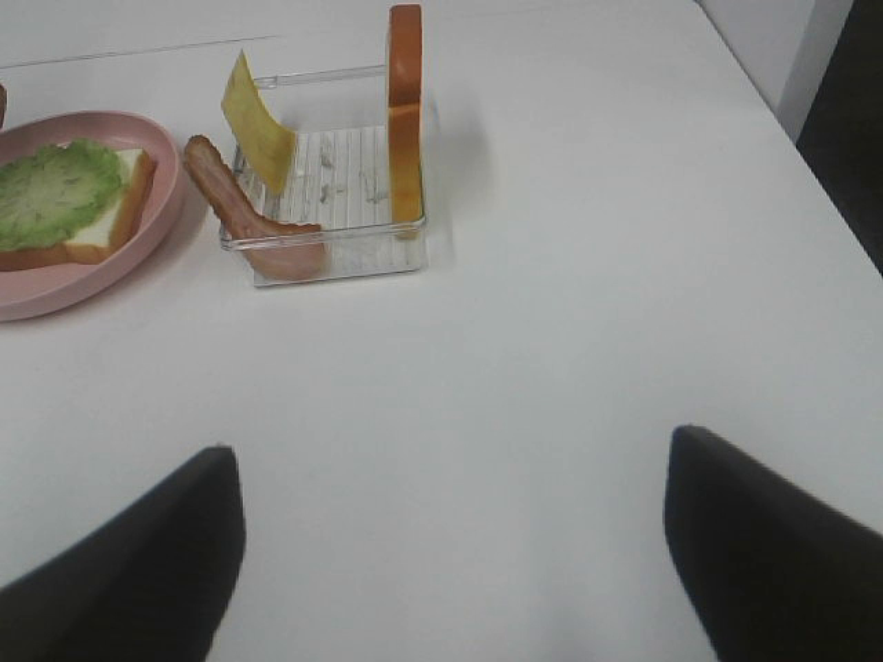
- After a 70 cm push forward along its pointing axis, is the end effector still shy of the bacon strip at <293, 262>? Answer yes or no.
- no
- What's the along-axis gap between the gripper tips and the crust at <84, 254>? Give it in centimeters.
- ~37.1 cm
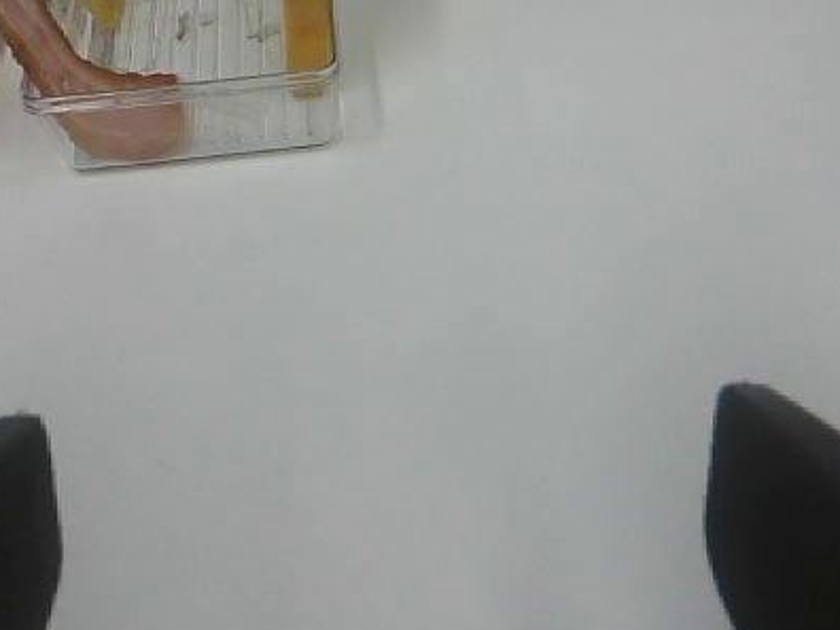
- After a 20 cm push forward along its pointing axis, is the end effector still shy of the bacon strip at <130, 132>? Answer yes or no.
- yes
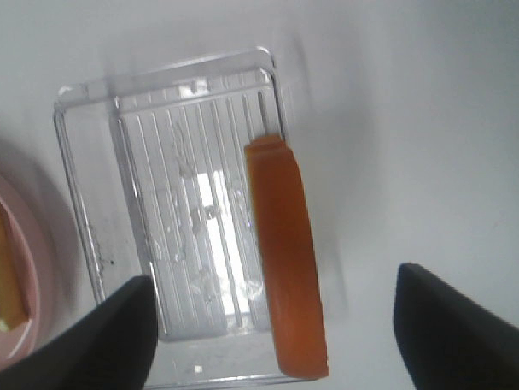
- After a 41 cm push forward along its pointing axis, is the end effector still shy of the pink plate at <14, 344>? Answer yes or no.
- no
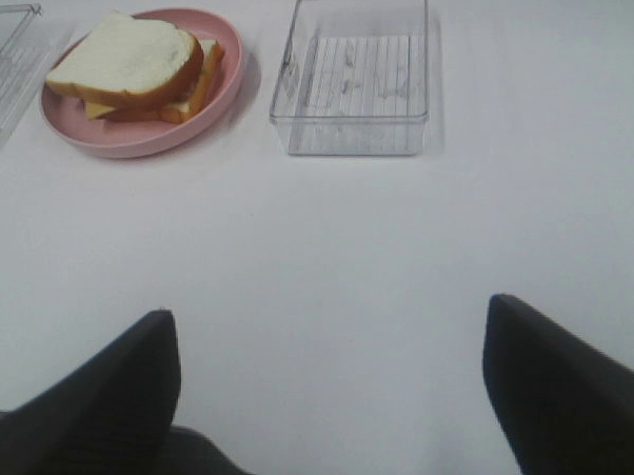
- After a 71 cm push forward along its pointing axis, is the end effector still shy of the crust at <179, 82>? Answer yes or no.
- no
